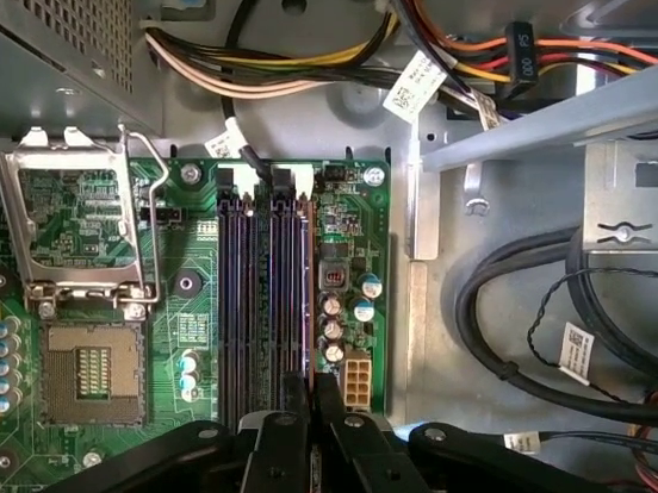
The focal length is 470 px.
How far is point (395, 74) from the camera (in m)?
0.180
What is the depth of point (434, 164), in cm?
17.2
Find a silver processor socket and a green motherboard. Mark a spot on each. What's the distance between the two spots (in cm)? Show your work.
Silver processor socket: pixel (92, 367), depth ≈ 18.9 cm
Green motherboard: pixel (75, 309), depth ≈ 18.7 cm
Offset in the image plane ≈ 2.5 cm
Depth offset = 18.9 − 18.7 = 0.2 cm
Straight-line distance = √(offset in the image plane² + depth offset²) = √(2.5² + 0.2²) = 2.5 cm
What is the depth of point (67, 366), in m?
0.188
